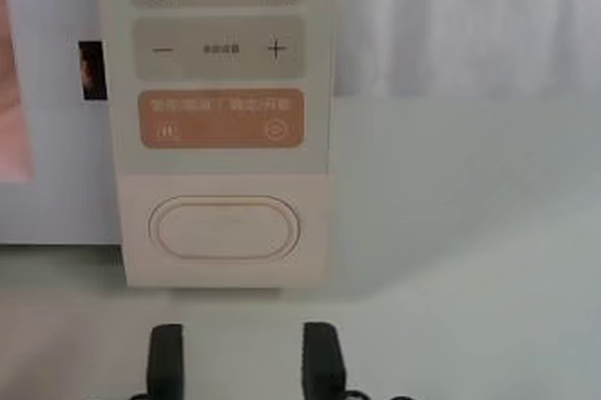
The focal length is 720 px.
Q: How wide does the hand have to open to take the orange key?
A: 0.022 m
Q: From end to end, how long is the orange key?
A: 0.057 m
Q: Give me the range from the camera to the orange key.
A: 0.252 m
